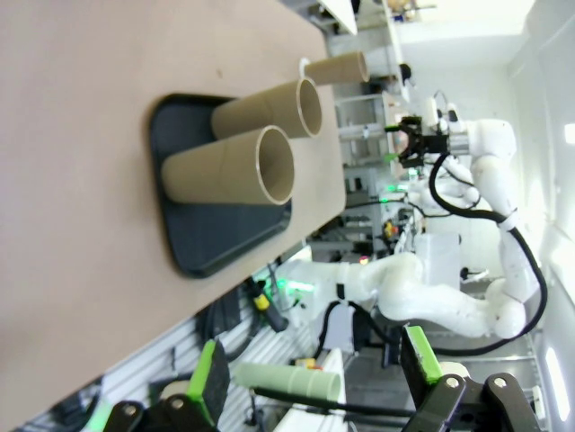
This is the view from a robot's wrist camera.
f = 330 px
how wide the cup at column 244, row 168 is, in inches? Somewhere near 2.8 inches.
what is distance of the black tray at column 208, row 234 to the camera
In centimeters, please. About 48.5 centimeters.
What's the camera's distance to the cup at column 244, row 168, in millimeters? I'd estimate 324 millimeters.
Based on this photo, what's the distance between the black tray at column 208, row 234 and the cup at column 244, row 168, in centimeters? Best guess: 19.2 centimeters.
